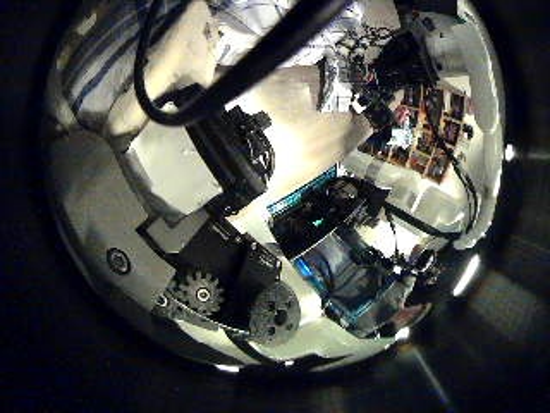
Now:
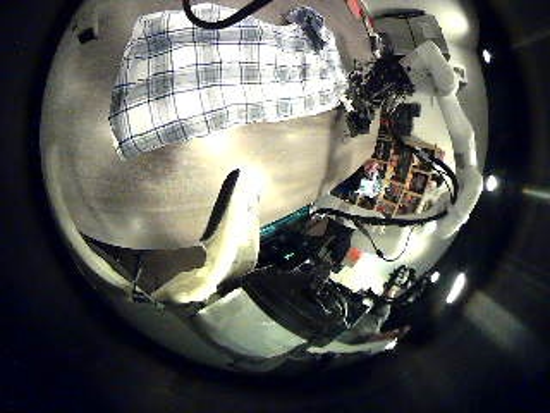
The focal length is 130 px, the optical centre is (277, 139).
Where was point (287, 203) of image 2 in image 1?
[304, 172]
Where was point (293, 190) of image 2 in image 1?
[307, 155]
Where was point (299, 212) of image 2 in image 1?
[326, 175]
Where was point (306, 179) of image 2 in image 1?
[323, 140]
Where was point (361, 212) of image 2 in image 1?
[393, 172]
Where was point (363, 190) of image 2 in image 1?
[395, 140]
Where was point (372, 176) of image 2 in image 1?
[403, 125]
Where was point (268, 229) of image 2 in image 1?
[293, 198]
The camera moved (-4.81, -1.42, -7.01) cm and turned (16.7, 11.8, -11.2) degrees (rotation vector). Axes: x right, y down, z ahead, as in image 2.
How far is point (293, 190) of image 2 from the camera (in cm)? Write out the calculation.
In image 1: (307, 155)
Lens distortion: small
With the camera's turn undone = (307, 155) rotated by (-16.7, -11.8, 11.2) degrees = (273, 198)
Shift in x = 273 − 293 = -20 px
Pixels from centre = 273 − 277 = -4 px
Depth = (focal length × move right − pixels from centre × move ahead) / shift = (130 × (-4.81) − (-4) × (-7.01)) / (-20) = (-625.3 − 28.04) / (-20) = -653.34 / (-20) = 32.7 cm
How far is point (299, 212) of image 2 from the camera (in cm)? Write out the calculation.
In image 1: (326, 175)
Lens distortion: too large to triangulate
Depth ≈ 51.7 cm
